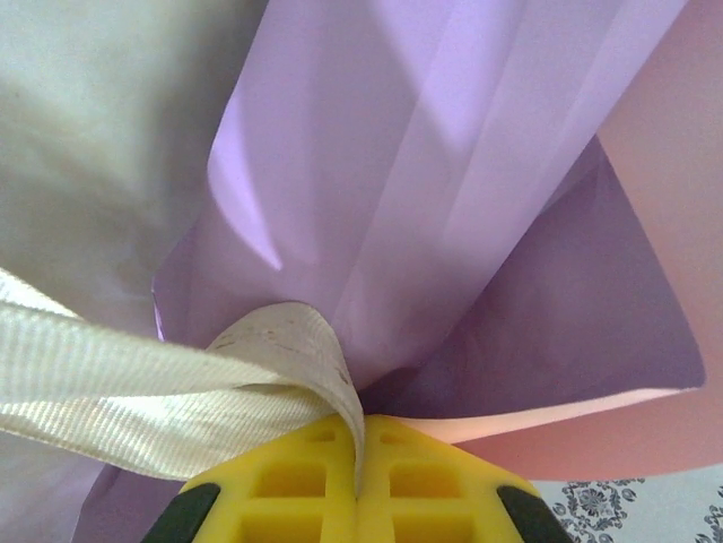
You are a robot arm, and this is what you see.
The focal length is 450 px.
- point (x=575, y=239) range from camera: 8.1 centimeters
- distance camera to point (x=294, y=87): 6.9 centimeters
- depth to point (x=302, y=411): 7.8 centimeters
